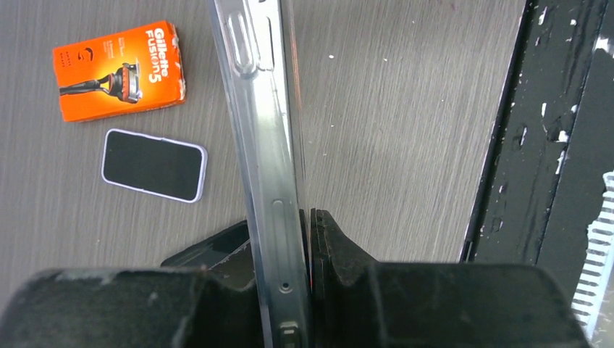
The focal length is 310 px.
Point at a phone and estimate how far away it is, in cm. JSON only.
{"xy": [154, 166], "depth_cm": 41.5}
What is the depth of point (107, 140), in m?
0.426
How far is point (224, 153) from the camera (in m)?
0.402
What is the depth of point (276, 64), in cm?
6.1
